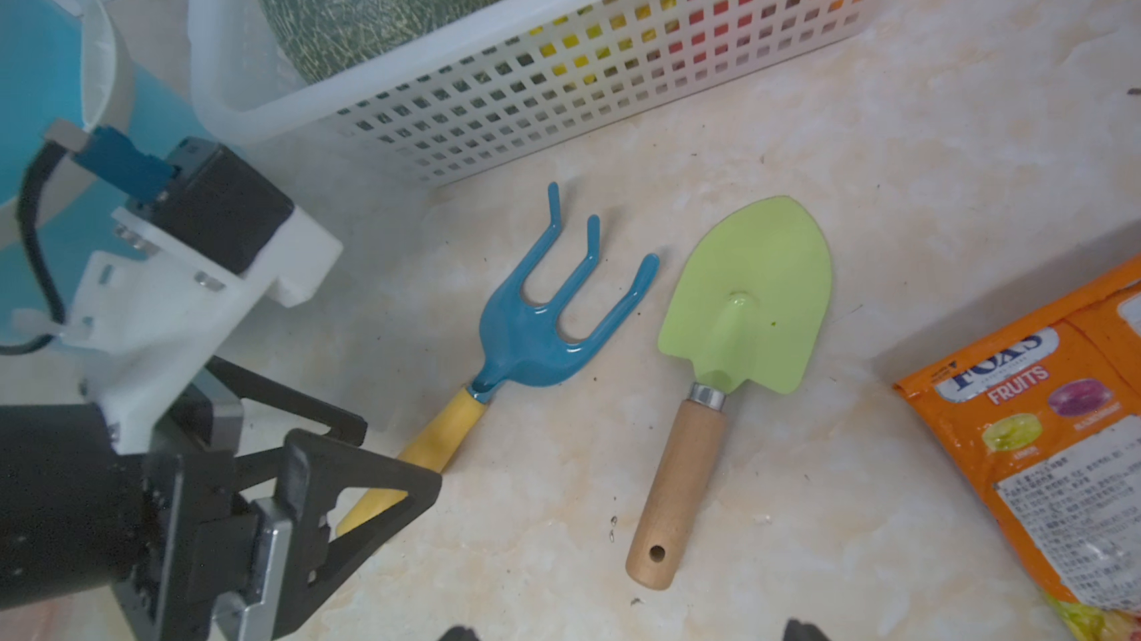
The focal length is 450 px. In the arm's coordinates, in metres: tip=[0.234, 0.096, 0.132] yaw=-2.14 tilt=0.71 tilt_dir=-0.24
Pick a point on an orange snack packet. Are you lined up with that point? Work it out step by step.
Orange snack packet: at (1110, 437)
Spot straight below the gripper: (702, 546)
Gap right in the picture ~ 0.144 m
Gap up in the picture ~ 0.044 m
Picture right, in the arm's axes = (cos(yaw), sin(yaw)) = (cos(-2.14), sin(-2.14)) = (-0.539, -0.842)
Picture up, in the arm's axes = (-sin(yaw), cos(yaw)) = (0.842, -0.539)
Move = gap right * picture right + gap up * picture up = 0.144 * (-0.539, -0.842) + 0.044 * (0.842, -0.539) = (-0.041, -0.145) m
New position = tip + move = (0.234, 0.096) + (-0.041, -0.145) = (0.193, -0.049) m
Distance to move = sqrt((-0.041)**2 + (-0.145)**2) = 0.151 m
Lined up (within 0.02 m)? 0.151 >= 0.02, so no
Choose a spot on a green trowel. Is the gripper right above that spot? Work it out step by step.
Green trowel: at (747, 305)
Spot straight below the gripper: (702, 546)
Gap right in the picture ~ 0.024 m
Gap up in the picture ~ 0.103 m
Picture right, in the arm's axes = (cos(yaw), sin(yaw)) = (cos(-2.14), sin(-2.14)) = (-0.539, -0.842)
Picture up, in the arm's axes = (-sin(yaw), cos(yaw)) = (0.842, -0.539)
Move = gap right * picture right + gap up * picture up = 0.024 * (-0.539, -0.842) + 0.103 * (0.842, -0.539) = (0.074, -0.076) m
New position = tip + move = (0.234, 0.096) + (0.074, -0.076) = (0.308, 0.020) m
Distance to move = sqrt(0.074**2 + (-0.076)**2) = 0.106 m
Lined up (within 0.02 m)? 0.106 >= 0.02, so no
